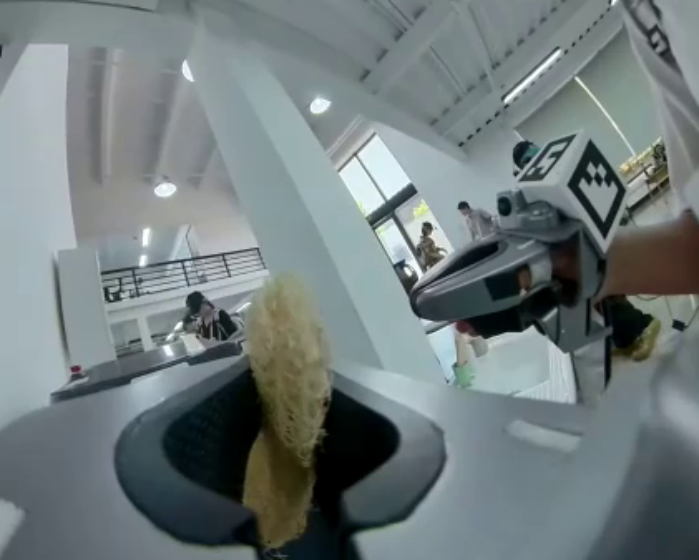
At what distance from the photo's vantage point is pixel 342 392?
82 mm

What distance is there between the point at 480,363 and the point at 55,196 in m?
2.757

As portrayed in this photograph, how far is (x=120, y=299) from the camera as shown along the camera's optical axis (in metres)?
3.954

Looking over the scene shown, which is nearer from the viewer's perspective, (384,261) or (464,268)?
(464,268)

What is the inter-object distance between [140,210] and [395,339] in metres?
4.996

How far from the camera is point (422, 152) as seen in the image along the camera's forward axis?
5.141 metres

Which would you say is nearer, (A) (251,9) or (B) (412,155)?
(A) (251,9)

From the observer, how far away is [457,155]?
4.350 metres

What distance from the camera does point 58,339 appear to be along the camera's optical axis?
73.3 centimetres

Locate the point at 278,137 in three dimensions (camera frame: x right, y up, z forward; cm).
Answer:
(-17.3, 37.6, 57.0)

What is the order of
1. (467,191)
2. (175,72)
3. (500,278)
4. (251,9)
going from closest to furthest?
(500,278)
(251,9)
(175,72)
(467,191)

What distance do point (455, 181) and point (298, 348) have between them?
18.877ft

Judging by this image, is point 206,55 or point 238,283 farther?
point 238,283

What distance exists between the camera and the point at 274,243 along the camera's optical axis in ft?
2.101

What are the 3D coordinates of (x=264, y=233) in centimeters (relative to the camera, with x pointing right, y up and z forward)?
(-23.2, 12.8, 65.8)

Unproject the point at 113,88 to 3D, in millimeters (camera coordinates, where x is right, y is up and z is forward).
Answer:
(-2528, 2124, 1453)

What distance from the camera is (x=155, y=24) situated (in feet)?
1.609

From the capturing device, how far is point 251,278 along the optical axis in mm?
5670

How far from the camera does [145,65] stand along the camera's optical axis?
1.487 meters

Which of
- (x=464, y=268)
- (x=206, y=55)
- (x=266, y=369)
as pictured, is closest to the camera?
(x=266, y=369)

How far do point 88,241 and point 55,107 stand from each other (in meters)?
3.503

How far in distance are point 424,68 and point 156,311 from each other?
6.254 meters

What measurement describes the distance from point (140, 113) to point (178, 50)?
8.059 feet
